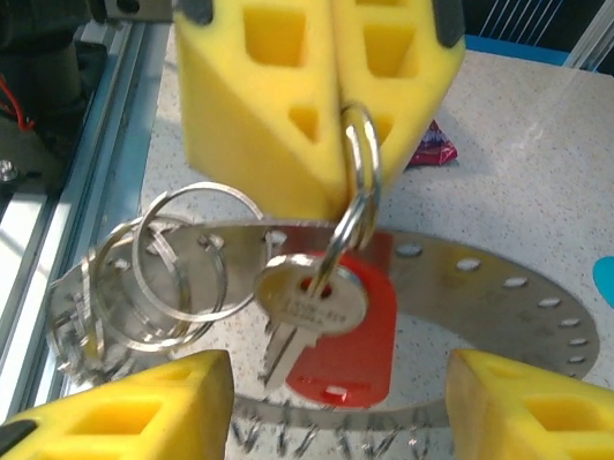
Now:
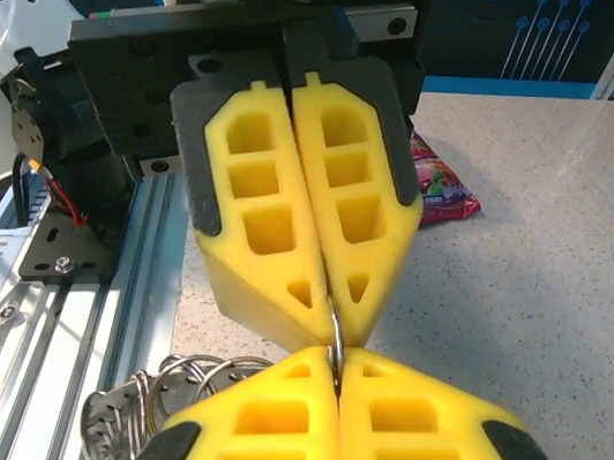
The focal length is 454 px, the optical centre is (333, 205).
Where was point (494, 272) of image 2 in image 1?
[466, 219]
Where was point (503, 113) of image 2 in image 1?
[481, 69]
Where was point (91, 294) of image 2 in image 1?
[36, 206]
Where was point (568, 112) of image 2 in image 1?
[542, 76]
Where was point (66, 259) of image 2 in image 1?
[7, 164]
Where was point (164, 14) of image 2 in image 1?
out of view
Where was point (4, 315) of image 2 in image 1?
out of view
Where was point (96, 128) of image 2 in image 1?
[50, 14]
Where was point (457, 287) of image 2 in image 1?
[430, 230]
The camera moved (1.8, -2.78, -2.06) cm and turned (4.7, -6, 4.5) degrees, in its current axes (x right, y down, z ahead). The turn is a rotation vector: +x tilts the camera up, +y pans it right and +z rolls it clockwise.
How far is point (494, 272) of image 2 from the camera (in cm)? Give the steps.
Same point in image 1: (466, 219)
Lens distortion: small
Corrected for the turn = (466, 219) rotated by (-4.7, 6, -4.5) degrees = (522, 245)
Shift in x = 522 - 494 = 28 px
Pixels from centre = 522 - 333 = 189 px
Depth = (focal length * move right - pixels from centre * move ahead) / shift = (454 * 1.8 - 189 * (-2.06)) / 28 = (817.2 - (-389.34)) / 28 = 1206.54 / 28 = 43.1 cm
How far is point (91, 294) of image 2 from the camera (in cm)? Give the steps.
Same point in image 1: (36, 206)
Lens distortion: small
Corrected for the turn = (36, 206) rotated by (-4.7, 6, -4.5) degrees = (101, 262)
Shift in y = 262 - 294 = -32 px
Pixels from centre = 262 - 205 = 57 px
Depth = (focal length * move down - pixels from centre * move ahead) / shift = (454 * (-2.78) - 57 * (-2.06)) / (-32) = (-1262.12 - (-117.42)) / (-32) = -1144.7 / (-32) = 35.8 cm
